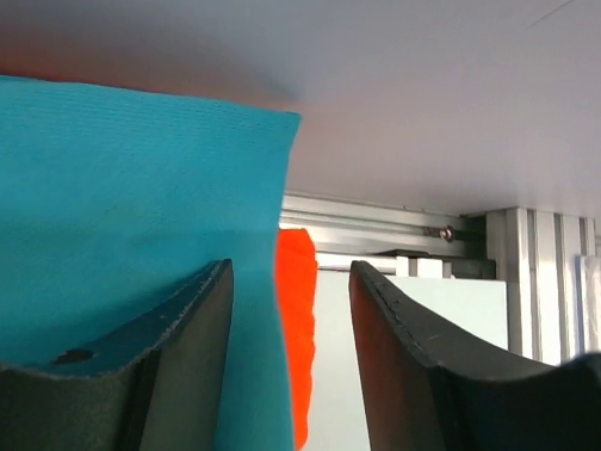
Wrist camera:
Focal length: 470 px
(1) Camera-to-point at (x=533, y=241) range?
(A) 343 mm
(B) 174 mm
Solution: (A) 343 mm
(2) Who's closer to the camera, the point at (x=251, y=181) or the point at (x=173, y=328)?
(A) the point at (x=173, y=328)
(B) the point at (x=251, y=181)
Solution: (A) the point at (x=173, y=328)
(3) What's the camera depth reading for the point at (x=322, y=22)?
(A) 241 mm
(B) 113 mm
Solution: (B) 113 mm
